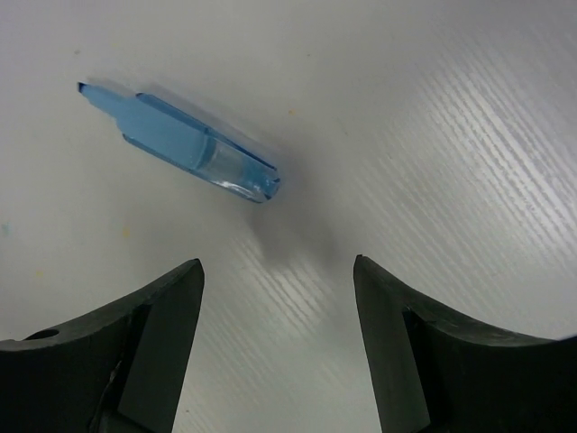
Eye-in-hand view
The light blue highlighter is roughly 0.025 m across.
